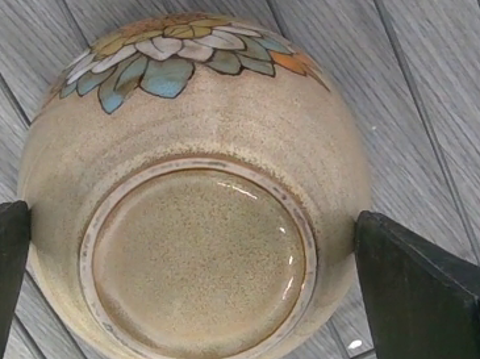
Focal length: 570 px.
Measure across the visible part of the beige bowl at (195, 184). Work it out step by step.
True span: about 9.0 cm
Edge pixels: (33, 221), (367, 169)
Apparent span = sqrt((367 - 33)^2 + (221 - 169)^2) = 338 px
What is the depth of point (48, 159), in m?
0.146
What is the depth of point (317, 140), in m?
0.144
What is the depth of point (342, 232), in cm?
14.5
